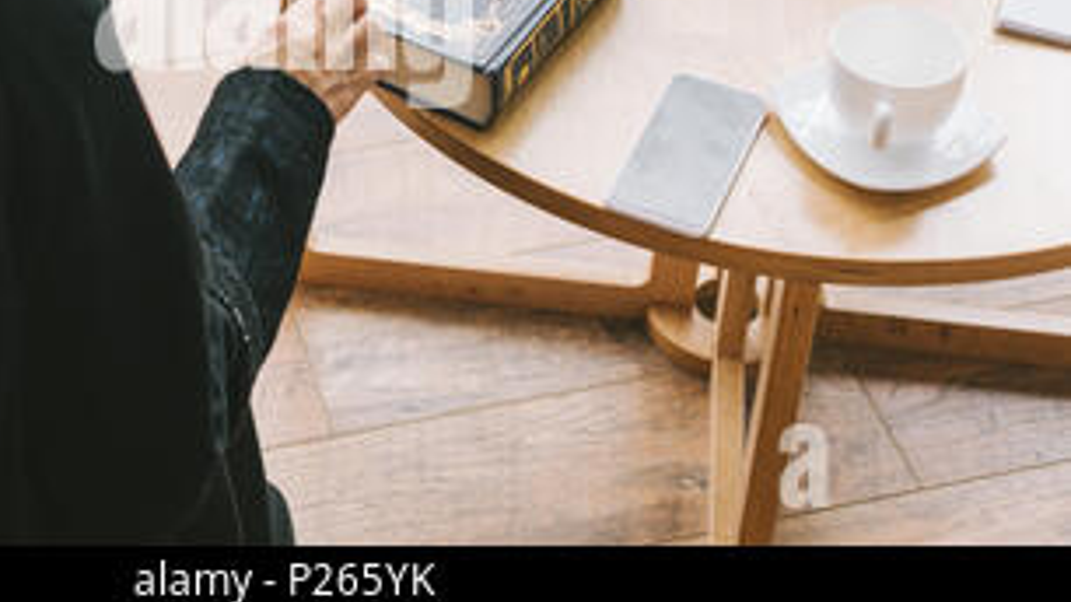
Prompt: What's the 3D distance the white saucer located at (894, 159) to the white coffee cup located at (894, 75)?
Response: 0.06 m

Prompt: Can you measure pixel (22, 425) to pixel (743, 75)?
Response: 0.57 m

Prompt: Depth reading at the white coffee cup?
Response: 1.55 m

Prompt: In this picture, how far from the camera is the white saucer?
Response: 1.58 m

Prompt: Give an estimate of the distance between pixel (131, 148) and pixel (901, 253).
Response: 0.52 m

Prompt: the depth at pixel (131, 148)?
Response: 1.31 m

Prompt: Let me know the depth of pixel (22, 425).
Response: 1.35 m

